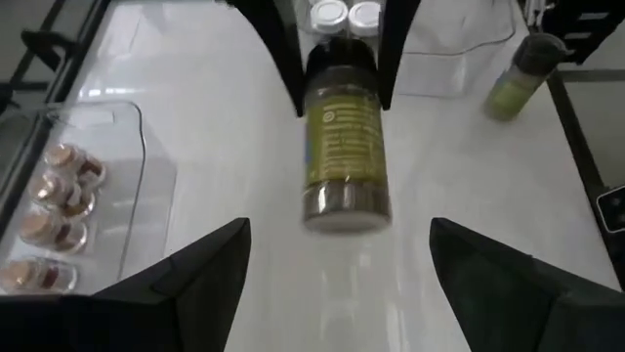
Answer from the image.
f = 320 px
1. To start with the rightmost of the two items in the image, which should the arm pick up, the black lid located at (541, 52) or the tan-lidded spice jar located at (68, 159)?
the black lid
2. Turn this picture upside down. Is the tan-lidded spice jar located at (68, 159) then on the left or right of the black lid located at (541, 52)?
right
